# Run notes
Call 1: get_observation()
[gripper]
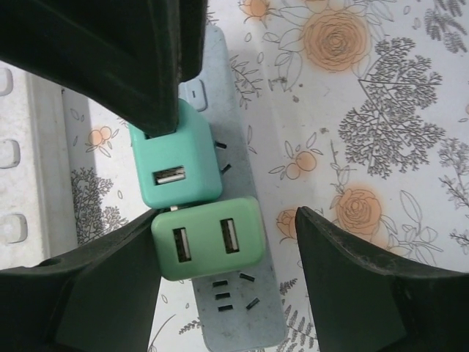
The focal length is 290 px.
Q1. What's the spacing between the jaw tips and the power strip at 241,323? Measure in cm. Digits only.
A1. 5.7

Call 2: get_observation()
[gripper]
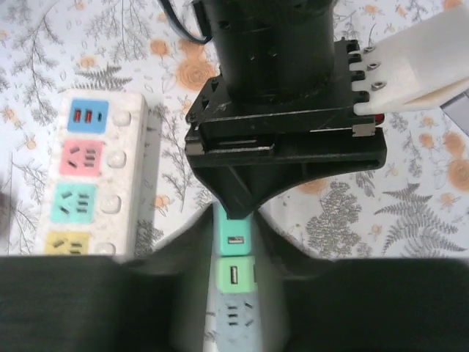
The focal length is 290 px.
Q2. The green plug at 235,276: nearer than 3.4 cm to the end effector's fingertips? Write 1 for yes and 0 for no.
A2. 0

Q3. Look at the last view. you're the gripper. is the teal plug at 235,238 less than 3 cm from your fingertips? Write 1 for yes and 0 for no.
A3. 0

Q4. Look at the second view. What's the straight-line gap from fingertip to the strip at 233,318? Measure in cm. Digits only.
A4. 14.1

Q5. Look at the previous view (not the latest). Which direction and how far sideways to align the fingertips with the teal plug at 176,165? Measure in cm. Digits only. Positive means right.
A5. -2.0

